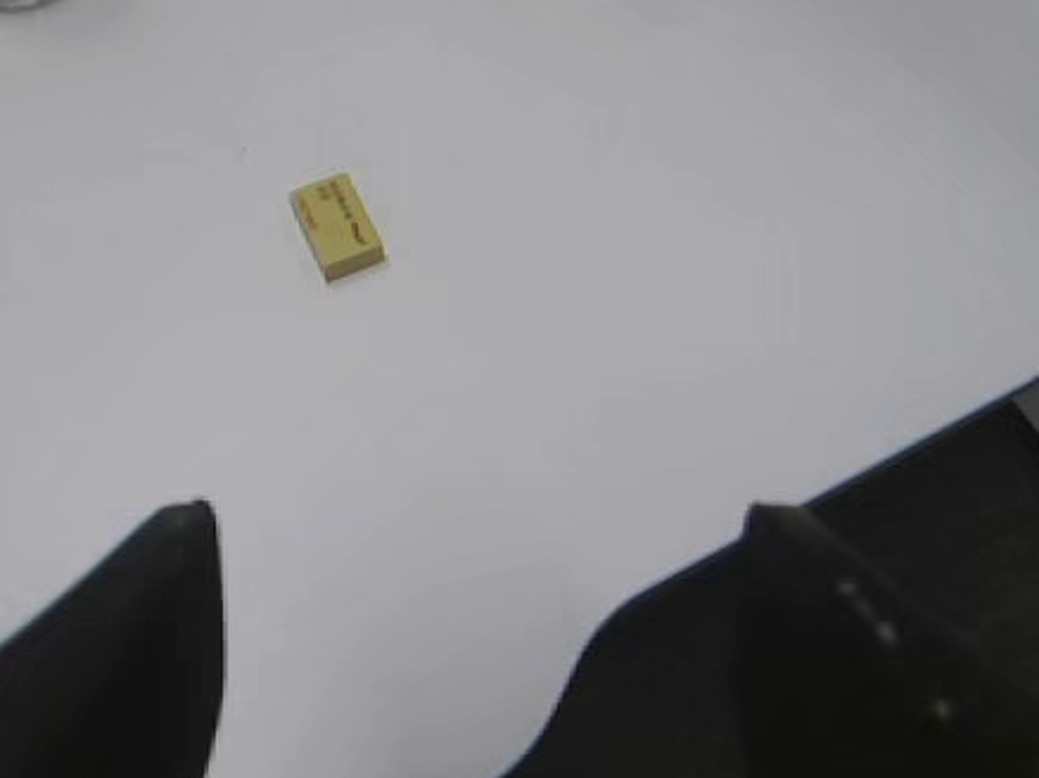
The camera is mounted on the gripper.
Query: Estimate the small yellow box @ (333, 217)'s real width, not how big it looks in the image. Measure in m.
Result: I'd say 0.021 m.
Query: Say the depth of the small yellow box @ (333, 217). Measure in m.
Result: Close to 0.384 m.
